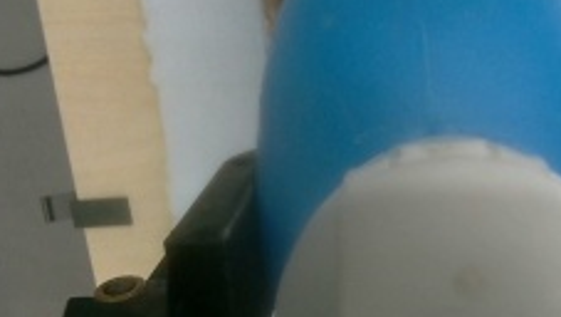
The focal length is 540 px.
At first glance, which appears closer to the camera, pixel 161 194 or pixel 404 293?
pixel 404 293

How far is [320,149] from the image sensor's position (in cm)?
7.4

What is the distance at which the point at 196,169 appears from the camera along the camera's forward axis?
383 mm

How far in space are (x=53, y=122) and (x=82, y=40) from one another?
81.6 centimetres

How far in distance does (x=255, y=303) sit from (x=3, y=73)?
47.78 inches

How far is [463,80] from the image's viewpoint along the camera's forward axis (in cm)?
6.8

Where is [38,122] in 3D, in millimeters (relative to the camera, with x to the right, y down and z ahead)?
(-471, -70, 1162)

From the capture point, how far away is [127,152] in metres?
0.407

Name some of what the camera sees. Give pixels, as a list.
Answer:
- blue bottle (431, 45)

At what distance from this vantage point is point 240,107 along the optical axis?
14.41 inches

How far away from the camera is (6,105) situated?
3.844ft

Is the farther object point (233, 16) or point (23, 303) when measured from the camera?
point (23, 303)

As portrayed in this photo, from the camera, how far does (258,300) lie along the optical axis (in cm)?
8.6

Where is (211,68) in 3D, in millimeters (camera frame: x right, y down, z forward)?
(-43, -59, 366)

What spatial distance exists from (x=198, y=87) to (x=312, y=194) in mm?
307

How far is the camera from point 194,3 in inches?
14.22

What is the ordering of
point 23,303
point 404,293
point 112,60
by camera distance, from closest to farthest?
point 404,293
point 112,60
point 23,303

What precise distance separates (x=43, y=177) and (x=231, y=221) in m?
1.197
